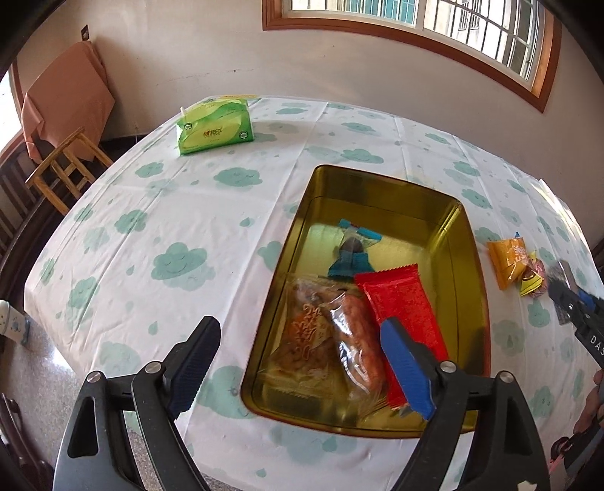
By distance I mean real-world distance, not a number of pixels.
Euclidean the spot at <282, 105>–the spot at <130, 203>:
40.0 centimetres.
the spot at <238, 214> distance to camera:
26.0 centimetres.
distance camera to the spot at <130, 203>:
27.8 centimetres.
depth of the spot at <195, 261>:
22.3 centimetres.
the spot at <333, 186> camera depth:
25.4 centimetres.
